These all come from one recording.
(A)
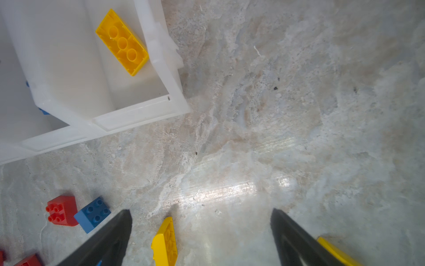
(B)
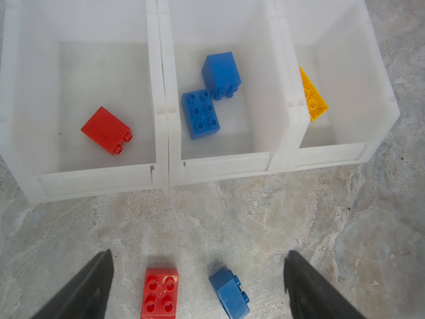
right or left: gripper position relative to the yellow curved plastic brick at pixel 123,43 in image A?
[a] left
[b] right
[b] right
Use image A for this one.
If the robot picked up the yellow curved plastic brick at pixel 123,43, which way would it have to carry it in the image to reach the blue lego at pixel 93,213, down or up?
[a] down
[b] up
[a] down
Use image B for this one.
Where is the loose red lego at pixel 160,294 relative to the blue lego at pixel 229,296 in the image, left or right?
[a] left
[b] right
[a] left
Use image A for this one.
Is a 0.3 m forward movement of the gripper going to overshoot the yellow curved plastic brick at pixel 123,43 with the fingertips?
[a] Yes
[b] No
[a] Yes
